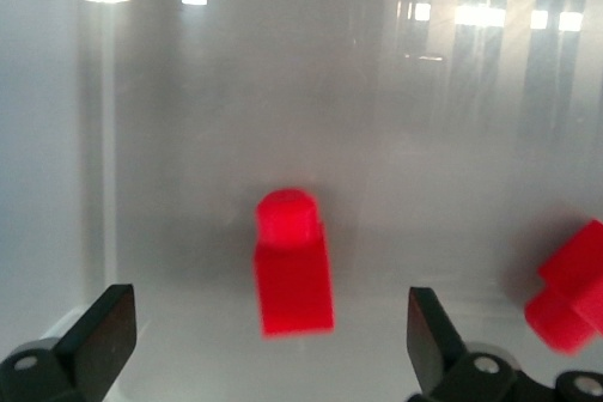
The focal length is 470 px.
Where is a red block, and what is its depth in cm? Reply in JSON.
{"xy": [294, 266], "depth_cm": 18.4}
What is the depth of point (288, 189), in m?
0.209
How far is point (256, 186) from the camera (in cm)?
21.2
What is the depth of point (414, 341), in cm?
13.9
